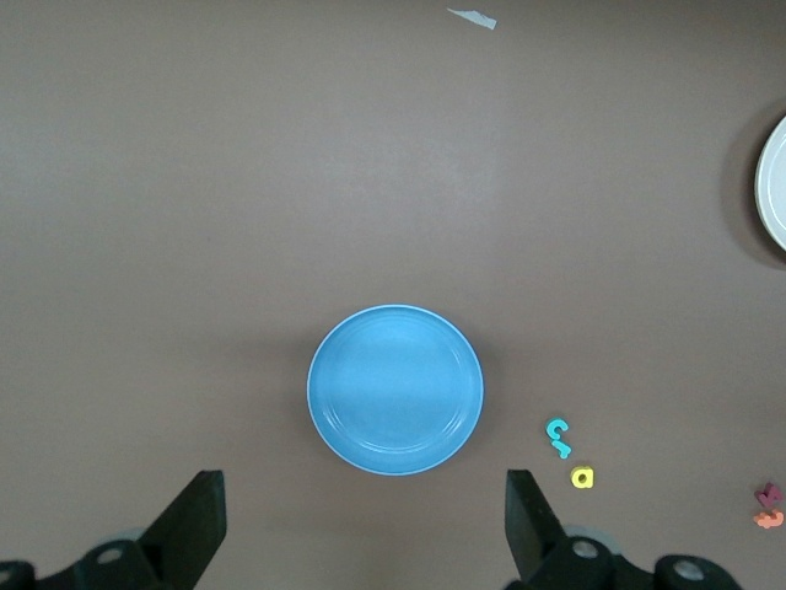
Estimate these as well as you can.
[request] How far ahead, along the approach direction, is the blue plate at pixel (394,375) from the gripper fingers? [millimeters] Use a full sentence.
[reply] In the gripper's forward direction, the gap from the tips to the blue plate at pixel (394,375) measures 388 mm.
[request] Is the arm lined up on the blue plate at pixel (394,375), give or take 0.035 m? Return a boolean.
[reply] False
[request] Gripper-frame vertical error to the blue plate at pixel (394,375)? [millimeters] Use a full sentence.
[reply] The gripper's vertical error to the blue plate at pixel (394,375), expressed in its own frame, is 59 mm down.
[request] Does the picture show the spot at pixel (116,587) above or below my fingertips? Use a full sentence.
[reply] In the picture, the spot at pixel (116,587) is below the fingertips.
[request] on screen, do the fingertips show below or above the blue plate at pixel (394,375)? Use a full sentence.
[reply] The fingertips appear below the blue plate at pixel (394,375) in the image.
